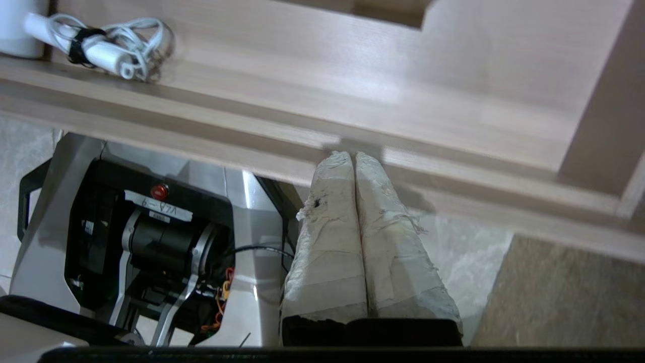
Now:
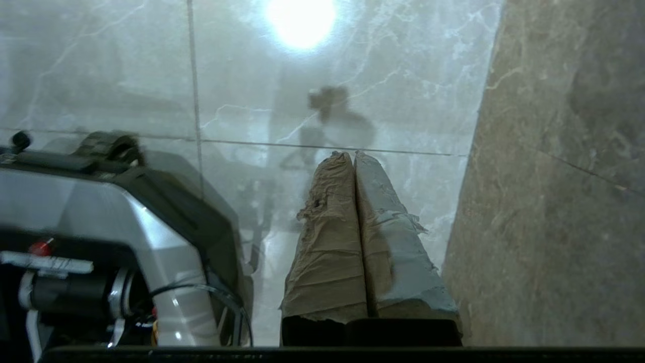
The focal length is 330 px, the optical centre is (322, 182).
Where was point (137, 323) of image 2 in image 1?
[204, 284]
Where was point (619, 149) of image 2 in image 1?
out of view
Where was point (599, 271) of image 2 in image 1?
out of view
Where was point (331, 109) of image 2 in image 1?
hidden
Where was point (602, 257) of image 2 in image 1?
out of view
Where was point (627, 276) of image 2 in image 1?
out of view
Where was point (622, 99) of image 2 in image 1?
out of view
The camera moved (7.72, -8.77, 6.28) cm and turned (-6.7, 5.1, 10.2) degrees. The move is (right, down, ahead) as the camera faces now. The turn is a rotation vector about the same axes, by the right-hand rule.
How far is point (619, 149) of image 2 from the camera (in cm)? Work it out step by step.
Same point in image 1: out of view, so can't triangulate
Estimated depth ≈ 35.0 cm
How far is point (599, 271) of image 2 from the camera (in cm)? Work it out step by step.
Same point in image 1: out of view, so can't triangulate
Estimated depth ≈ 36.9 cm
